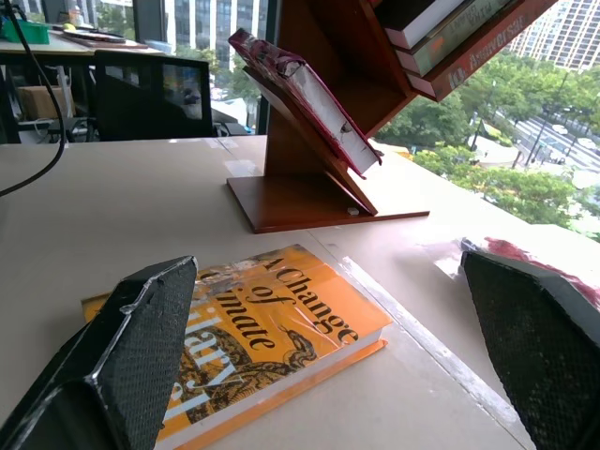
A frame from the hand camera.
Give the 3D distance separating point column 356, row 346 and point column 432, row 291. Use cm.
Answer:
around 14.6 centimeters
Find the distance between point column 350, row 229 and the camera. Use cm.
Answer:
around 50.2 centimeters
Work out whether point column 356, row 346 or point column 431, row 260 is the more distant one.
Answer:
point column 431, row 260
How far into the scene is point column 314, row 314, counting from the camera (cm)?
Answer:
around 31.0 centimeters
